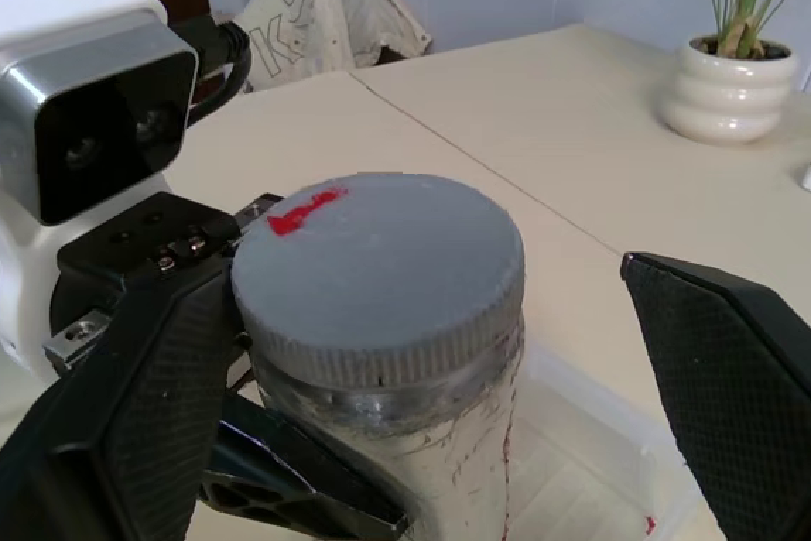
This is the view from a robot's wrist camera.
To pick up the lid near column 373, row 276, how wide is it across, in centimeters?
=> 4.7 cm
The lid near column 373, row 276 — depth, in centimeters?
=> 9.1 cm
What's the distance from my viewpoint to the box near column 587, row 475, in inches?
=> 9.6 in
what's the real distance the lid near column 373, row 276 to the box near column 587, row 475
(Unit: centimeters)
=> 20.3 cm
